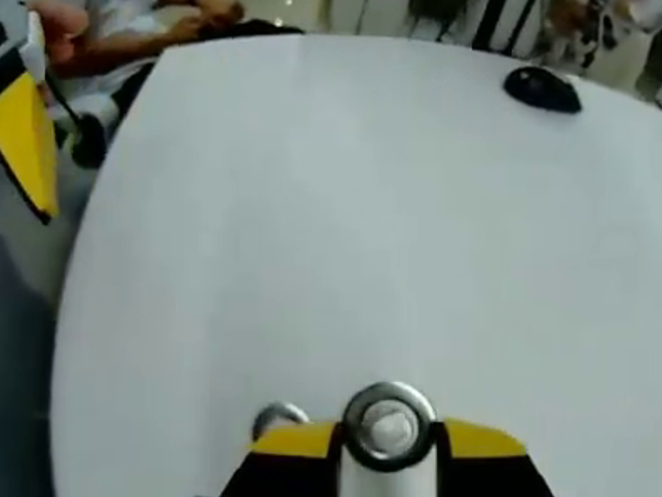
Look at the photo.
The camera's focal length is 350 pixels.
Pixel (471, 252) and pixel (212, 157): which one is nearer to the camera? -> pixel (471, 252)
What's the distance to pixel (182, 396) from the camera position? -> around 0.186 metres
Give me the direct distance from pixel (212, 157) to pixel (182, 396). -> around 0.183 metres
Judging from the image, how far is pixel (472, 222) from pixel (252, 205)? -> around 0.163 metres
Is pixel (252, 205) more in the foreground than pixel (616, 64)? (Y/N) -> Y
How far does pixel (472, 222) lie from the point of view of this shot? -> around 0.250 metres
